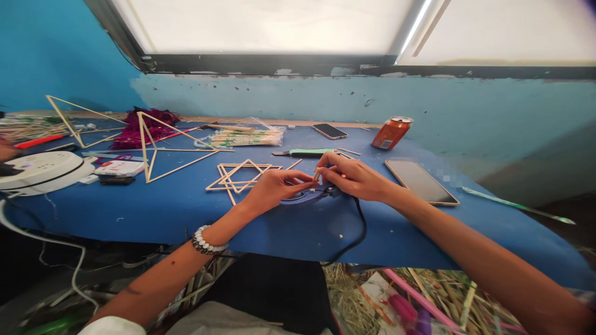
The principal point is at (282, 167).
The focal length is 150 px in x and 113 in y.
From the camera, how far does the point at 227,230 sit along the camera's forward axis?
0.728ft

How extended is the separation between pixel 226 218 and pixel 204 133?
1.579 feet

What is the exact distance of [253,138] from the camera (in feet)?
1.55

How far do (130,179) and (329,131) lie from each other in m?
0.60

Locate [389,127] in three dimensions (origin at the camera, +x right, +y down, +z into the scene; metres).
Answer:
(0.296, -0.148, 0.410)

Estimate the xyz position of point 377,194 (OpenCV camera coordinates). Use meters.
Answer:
(0.137, 0.051, 0.212)

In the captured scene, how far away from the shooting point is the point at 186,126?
0.60 metres

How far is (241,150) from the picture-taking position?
1.461ft

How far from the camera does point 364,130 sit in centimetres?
57.1

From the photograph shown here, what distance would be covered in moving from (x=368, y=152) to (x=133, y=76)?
103.1cm

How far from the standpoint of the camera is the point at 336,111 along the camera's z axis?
0.68m

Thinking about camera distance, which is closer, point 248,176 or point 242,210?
point 242,210

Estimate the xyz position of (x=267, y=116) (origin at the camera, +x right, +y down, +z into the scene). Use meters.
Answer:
(-0.075, -0.337, 0.728)

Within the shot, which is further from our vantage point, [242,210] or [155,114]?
[155,114]

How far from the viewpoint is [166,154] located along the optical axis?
43.5cm

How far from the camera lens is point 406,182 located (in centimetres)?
33.2

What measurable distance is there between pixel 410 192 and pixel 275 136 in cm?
37.8

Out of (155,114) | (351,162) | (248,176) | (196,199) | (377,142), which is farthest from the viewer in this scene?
(155,114)

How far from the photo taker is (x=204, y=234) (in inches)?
8.66

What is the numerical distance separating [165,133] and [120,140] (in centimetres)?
12.9

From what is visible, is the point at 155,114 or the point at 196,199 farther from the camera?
the point at 155,114

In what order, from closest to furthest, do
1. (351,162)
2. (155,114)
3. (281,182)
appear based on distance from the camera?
(351,162)
(281,182)
(155,114)

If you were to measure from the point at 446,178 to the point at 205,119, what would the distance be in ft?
2.91
